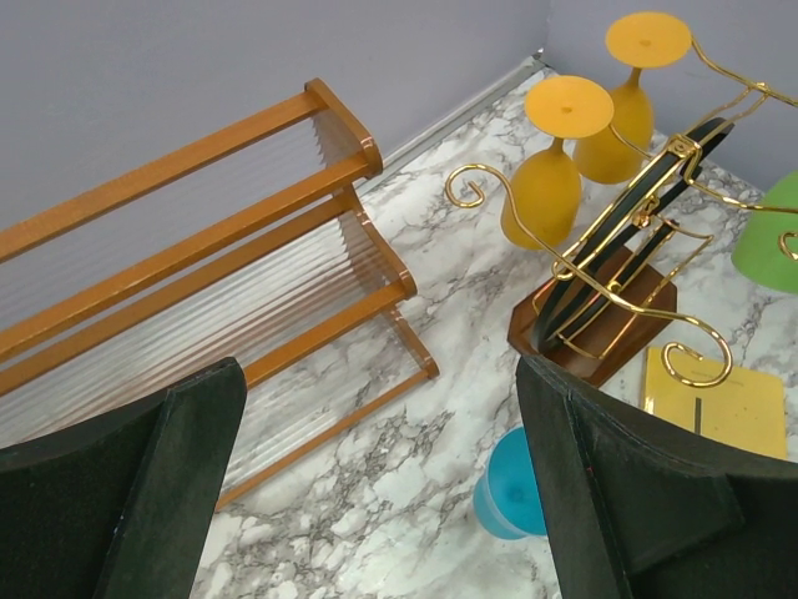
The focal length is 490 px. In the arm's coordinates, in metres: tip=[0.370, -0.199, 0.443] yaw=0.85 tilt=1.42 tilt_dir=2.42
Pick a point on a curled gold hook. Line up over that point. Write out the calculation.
Curled gold hook: pixel (561, 258)
Going straight down, the gripper lands at: (414, 531)
Offset right in the image ≈ 0.120 m
Offset up in the image ≈ 0.155 m
Image right, in the arm's axes = (cos(yaw), sin(yaw)) = (cos(0.85), sin(0.85)) = (0.660, 0.751)
Image up, in the arm's axes = (-sin(yaw), cos(yaw)) = (-0.751, 0.660)
Move = offset right · image right + offset up · image up = 0.120 · (0.660, 0.751) + 0.155 · (-0.751, 0.660) = (-0.037, 0.192) m
Target = tip + move = (0.370, -0.199) + (-0.037, 0.192) = (0.333, -0.007) m
Distance to move = √((-0.037)² + 0.192²) = 0.196 m
Already lined up (within 0.02 m)? 0.196 ≥ 0.02, so no
